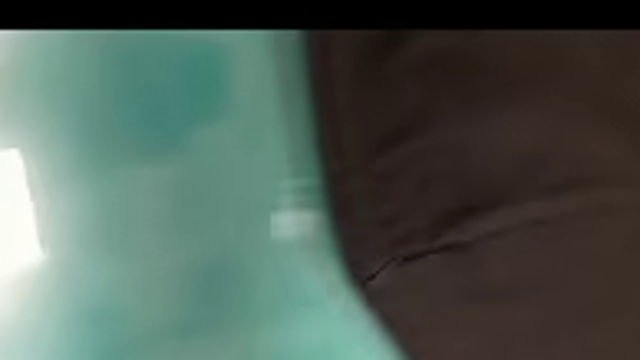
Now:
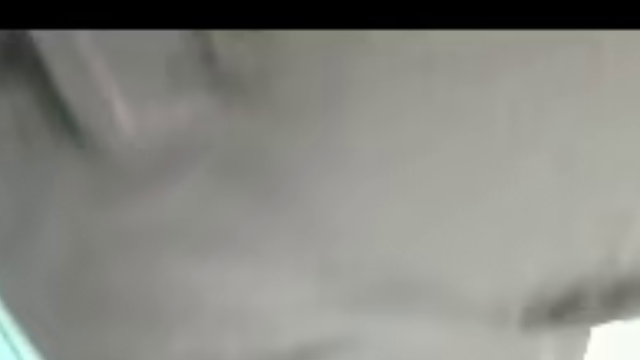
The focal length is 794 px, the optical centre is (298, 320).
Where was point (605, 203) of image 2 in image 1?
out of view
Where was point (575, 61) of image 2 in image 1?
out of view
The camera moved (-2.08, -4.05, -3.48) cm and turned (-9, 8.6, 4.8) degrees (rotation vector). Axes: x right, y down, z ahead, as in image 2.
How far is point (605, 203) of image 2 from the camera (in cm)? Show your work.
Same point in image 1: out of view, so can't triangulate
Estimated depth ≈ 36.1 cm
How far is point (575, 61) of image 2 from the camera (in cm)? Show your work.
Same point in image 1: out of view, so can't triangulate
Estimated depth ≈ 29.8 cm
